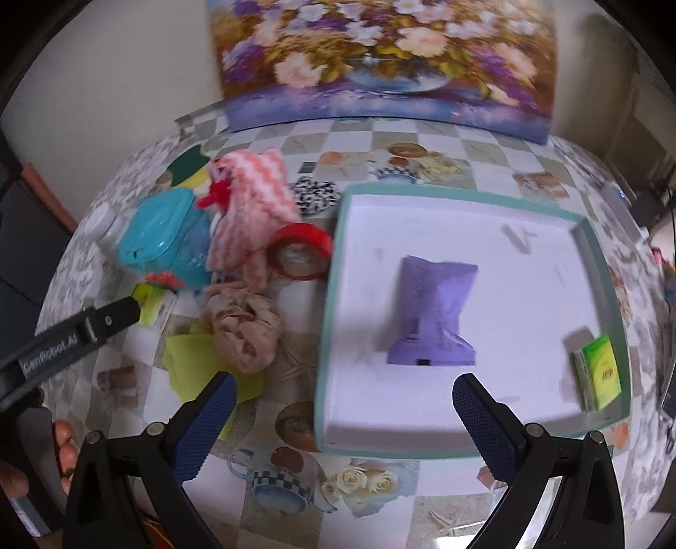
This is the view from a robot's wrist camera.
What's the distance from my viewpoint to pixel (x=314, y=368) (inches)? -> 7.8 inches
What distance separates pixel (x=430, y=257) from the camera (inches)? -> 8.9 inches
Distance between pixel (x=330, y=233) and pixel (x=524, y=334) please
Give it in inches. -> 8.2 inches
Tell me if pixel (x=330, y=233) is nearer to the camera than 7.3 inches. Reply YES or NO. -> NO
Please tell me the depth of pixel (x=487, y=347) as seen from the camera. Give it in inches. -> 7.3 inches
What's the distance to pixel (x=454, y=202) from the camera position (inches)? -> 9.3 inches
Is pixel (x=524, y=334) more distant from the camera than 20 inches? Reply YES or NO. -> NO
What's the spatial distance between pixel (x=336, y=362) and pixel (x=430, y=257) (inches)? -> 4.9 inches
